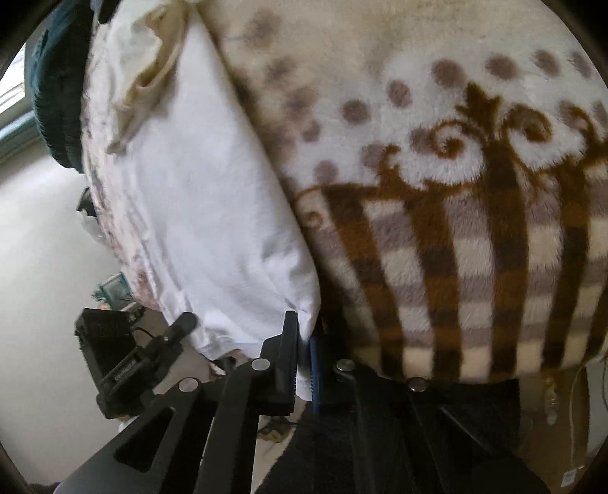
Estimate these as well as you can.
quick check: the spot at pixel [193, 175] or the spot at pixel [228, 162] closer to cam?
The spot at pixel [228, 162].
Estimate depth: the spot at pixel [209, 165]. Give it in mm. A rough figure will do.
129mm.
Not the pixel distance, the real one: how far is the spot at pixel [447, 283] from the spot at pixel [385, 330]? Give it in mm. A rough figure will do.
48mm.
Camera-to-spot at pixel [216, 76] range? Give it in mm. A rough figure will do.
98mm.
